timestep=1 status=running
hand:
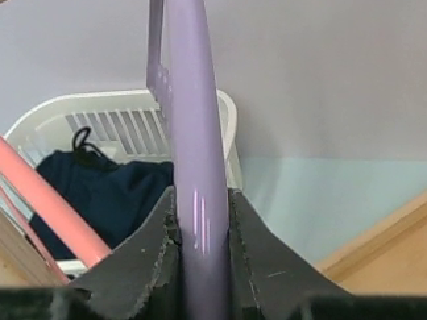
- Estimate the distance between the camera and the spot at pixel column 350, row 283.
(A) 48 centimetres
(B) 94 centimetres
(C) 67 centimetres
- (C)
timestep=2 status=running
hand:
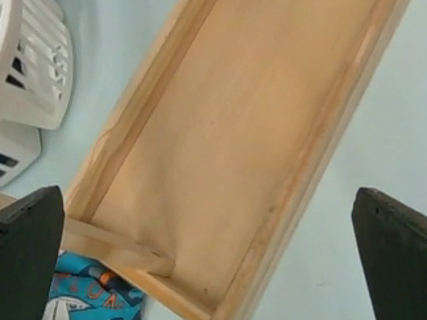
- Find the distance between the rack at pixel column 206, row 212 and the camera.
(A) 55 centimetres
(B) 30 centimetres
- (A)
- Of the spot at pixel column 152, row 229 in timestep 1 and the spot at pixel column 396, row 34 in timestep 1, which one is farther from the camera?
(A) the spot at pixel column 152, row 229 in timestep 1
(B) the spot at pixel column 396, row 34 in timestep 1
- (B)
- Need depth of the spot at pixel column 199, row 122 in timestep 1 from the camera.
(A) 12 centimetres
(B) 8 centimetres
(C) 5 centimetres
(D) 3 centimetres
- (A)
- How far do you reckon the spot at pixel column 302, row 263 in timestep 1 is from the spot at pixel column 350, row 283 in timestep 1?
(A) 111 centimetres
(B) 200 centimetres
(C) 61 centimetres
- (C)
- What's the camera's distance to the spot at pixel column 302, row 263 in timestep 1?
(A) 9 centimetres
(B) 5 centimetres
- (A)
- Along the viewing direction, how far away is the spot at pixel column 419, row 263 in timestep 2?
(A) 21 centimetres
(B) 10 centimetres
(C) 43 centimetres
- (B)
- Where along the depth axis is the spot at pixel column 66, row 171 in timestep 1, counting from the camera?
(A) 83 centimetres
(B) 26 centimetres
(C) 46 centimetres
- (A)
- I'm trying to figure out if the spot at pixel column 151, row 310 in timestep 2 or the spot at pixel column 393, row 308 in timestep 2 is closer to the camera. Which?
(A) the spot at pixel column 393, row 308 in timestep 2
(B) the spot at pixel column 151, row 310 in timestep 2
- (A)
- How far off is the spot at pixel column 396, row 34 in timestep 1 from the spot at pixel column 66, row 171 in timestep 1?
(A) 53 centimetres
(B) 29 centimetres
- (A)
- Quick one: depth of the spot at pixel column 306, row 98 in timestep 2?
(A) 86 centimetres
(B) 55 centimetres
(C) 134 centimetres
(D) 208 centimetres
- (B)
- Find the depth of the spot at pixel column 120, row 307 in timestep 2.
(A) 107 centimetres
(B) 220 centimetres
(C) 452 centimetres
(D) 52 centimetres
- (D)
